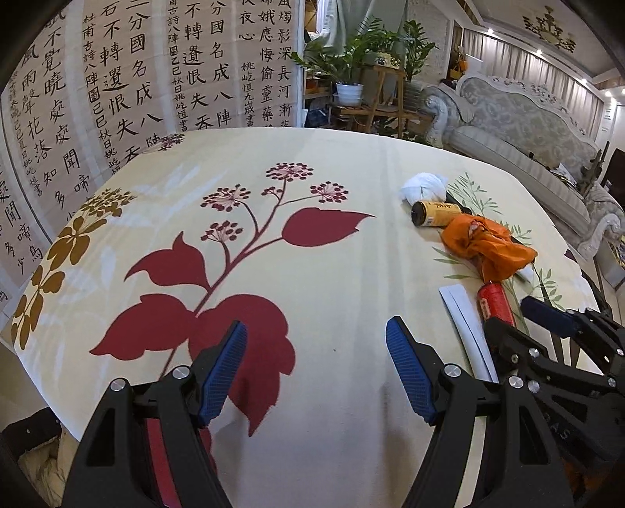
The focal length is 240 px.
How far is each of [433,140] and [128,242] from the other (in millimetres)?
1866

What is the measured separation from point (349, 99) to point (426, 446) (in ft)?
4.638

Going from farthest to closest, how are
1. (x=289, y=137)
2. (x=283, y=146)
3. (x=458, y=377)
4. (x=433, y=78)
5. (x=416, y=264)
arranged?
(x=433, y=78), (x=289, y=137), (x=283, y=146), (x=416, y=264), (x=458, y=377)

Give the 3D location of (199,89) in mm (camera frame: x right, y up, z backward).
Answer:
(-430, 642, -634)

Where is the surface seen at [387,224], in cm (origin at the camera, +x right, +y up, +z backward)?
(6.7, 3.6, -21.4)

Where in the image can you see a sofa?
(519,129)

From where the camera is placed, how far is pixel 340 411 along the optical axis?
0.359 feet

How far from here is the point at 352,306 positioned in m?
0.154

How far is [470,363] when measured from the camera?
0.121 metres

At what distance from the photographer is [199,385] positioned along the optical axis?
0.226 feet

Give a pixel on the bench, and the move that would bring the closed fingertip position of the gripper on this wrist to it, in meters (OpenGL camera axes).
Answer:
(313, 164), offset (-0.003, 0.161, -0.161)

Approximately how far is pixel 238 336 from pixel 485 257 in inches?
7.73

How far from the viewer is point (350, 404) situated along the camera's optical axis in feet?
0.368

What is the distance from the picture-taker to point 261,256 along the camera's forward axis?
18.0 centimetres

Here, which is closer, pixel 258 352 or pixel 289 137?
pixel 258 352

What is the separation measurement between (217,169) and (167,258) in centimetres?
15.9

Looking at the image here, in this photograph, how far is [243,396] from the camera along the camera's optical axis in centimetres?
11.2

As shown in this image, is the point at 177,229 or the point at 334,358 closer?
the point at 334,358

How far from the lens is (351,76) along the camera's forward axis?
1.050 m
